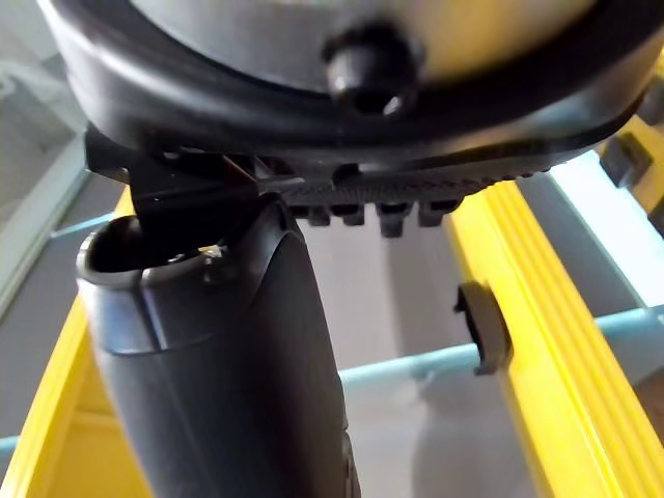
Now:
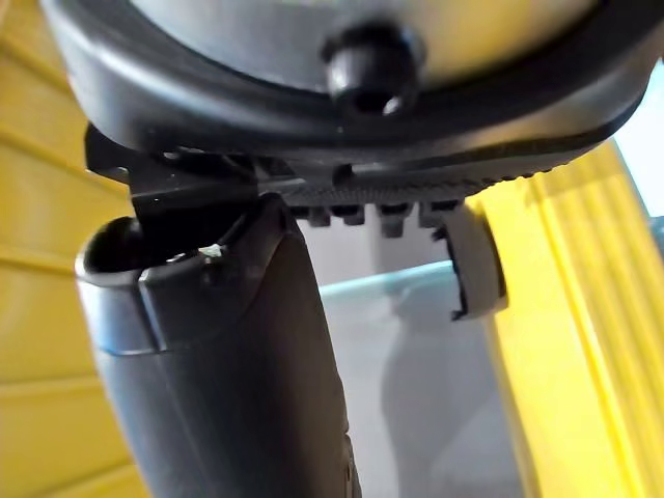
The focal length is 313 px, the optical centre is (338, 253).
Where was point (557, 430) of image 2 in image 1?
[551, 390]
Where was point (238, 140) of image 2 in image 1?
on the gripper
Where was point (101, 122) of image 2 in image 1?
on the gripper
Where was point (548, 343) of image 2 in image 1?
[534, 328]
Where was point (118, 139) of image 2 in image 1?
on the gripper
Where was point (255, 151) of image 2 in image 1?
on the gripper
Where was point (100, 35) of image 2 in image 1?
on the gripper
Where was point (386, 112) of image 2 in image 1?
on the gripper
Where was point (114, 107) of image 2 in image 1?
on the gripper
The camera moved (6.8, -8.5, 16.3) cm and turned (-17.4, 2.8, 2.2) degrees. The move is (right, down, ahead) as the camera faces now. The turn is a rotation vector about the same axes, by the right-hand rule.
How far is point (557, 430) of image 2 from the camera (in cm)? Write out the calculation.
Match in image 1: (551, 390)
Lens distortion: small
Without the rotation = (551, 390) rotated by (17.4, -2.8, -2.2) degrees = (518, 278)
Shift in y = 278 − 430 = -152 px
Pixels from centre = 278 − 253 = 25 px
Depth = (focal length × move down − pixels from centre × move ahead) ÷ shift = (313 × (-8.5) − 25 × 16.3) ÷ (-152) = (-2660.5 − 407.5) ÷ (-152) = -3068 ÷ (-152) = 20.2 cm
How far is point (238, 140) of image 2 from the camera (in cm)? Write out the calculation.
Match in image 1: it moves with the camera, so can't triangulate
Depth by eye ≈ 5.8 cm
